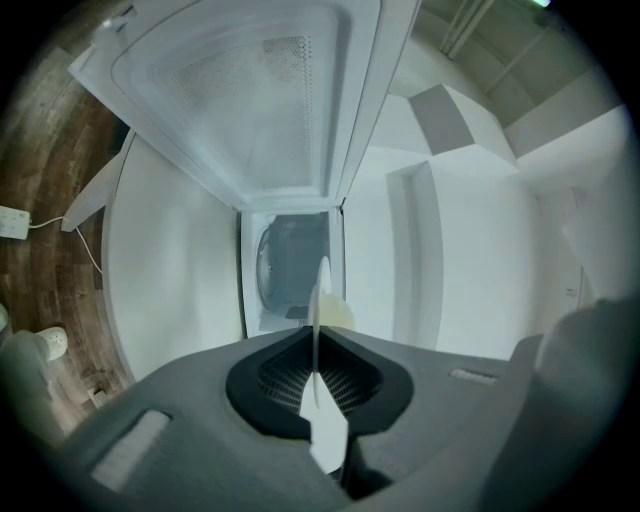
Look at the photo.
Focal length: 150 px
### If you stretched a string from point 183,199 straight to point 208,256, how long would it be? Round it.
11 centimeters

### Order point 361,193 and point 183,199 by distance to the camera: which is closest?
Point 183,199

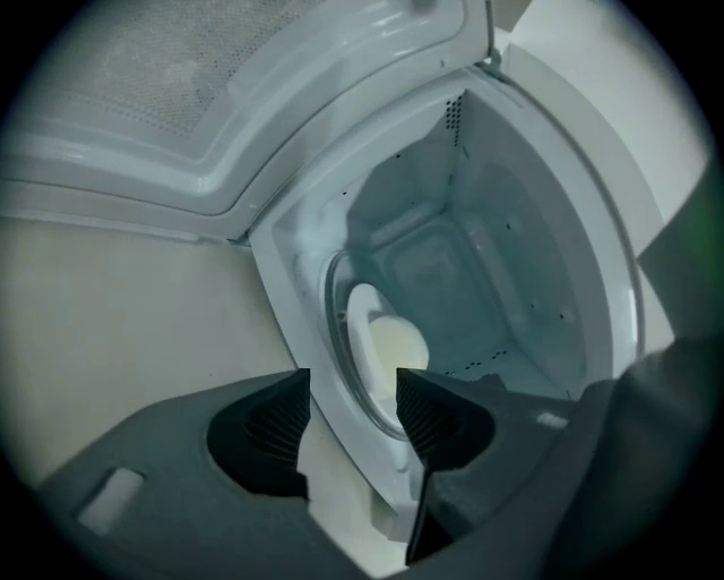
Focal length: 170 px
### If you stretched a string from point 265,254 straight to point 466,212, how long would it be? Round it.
28 centimeters

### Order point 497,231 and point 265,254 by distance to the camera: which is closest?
Point 265,254

